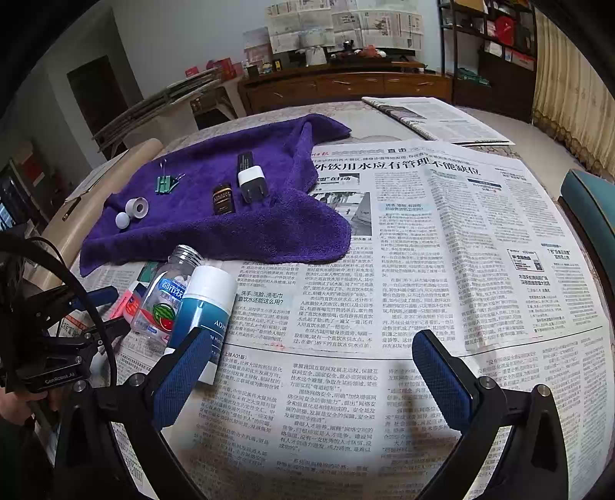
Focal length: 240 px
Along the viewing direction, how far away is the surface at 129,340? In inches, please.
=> 6.4 in.
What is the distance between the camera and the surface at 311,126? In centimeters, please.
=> 27.6 cm.
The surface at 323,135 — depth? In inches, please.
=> 11.8 in.
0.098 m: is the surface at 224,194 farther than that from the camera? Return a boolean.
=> True
